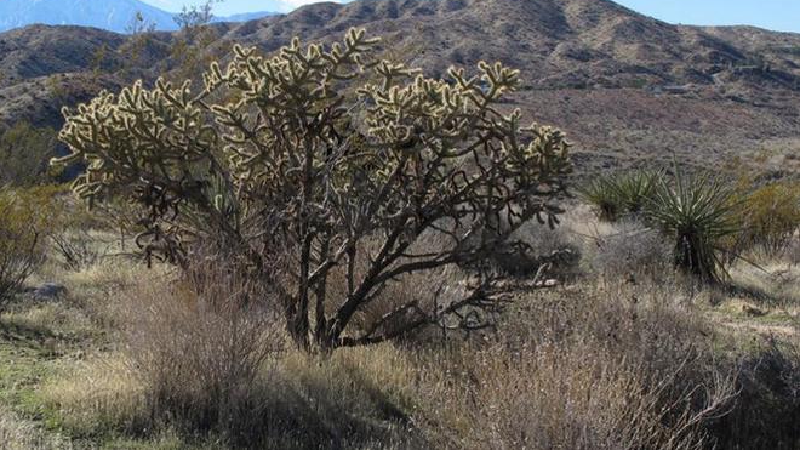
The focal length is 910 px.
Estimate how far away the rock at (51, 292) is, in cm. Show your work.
Edges: (30, 292), (67, 290)
True size ≈ 39.4 cm
Size in pixels = sqrt((67 - 30)^2 + (292 - 290)^2) = 37 px
Distance from the camera = focal length * true size / size in pixels = 910 * 39.4 / 37 = 969.0 cm
